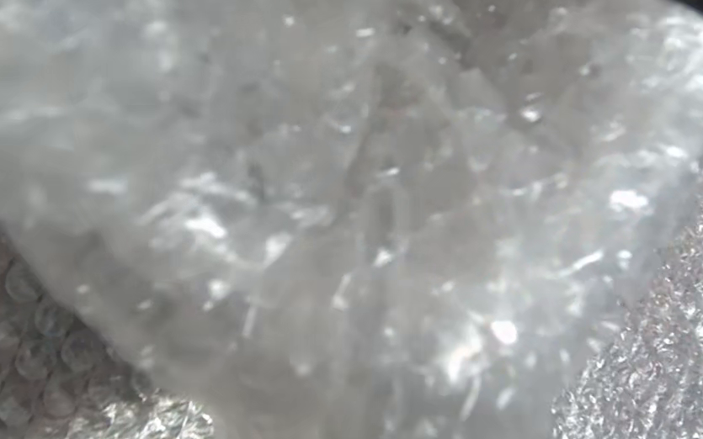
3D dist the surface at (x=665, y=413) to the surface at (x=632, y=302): 1.8 in
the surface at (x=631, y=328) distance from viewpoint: 8.4 in
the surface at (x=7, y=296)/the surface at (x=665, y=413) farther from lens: The surface at (x=665, y=413)
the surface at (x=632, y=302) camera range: 8.4 in
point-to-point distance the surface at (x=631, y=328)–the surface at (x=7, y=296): 8.0 in
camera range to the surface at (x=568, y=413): 8.0 in
